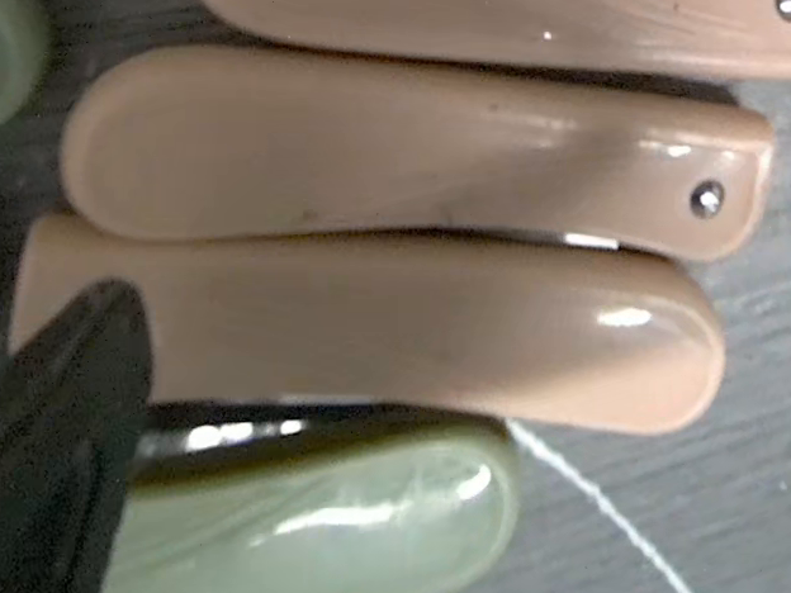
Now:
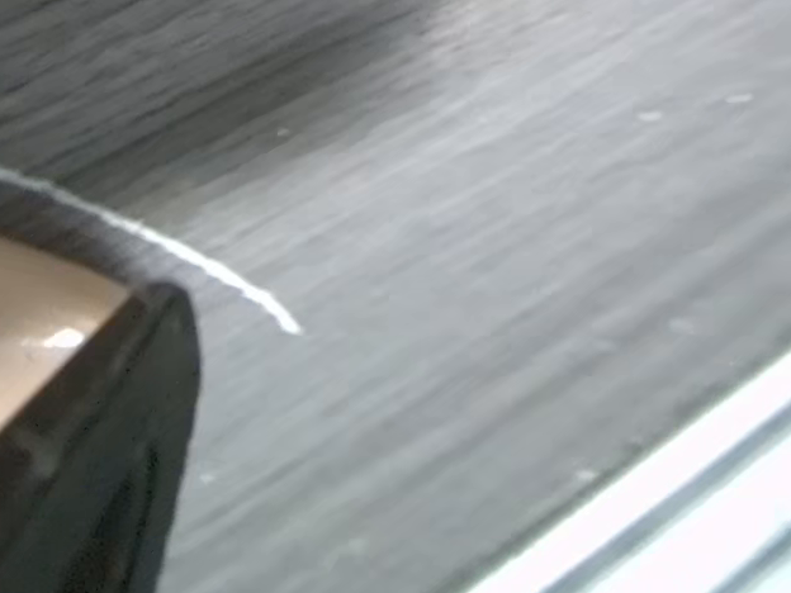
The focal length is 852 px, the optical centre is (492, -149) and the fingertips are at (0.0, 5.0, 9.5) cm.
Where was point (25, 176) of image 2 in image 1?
[584, 479]
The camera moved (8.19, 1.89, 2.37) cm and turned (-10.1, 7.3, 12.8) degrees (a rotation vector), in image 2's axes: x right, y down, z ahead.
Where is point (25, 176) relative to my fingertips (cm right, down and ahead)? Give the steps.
Same point in image 1: (584, 479)
Lens distortion: small
With the camera's turn undone = (584, 479) rotated by (10.1, -7.3, -12.8) degrees = (578, 247)
Disparity in x = 578 - 25 = 553 px
Pixels from centre = 578 - 492 = 86 px
Depth = (focal length * move right - pixels from centre * move ahead) / disparity = (852 * 8.19 - 86 * 2.37) / 553 = (6977.88 - 203.82) / 553 = 6774.06 / 553 = 12.2 cm
Right of the camera: about -6.7 cm
Down from the camera: about 4.4 cm
From the fingertips = (right, down, depth) - fingertips = (-6.7, 4.4, 12.2) - (0.0, 5.0, 9.5) = (-6.7, -0.6, 2.7) cm
Between the fingers? no
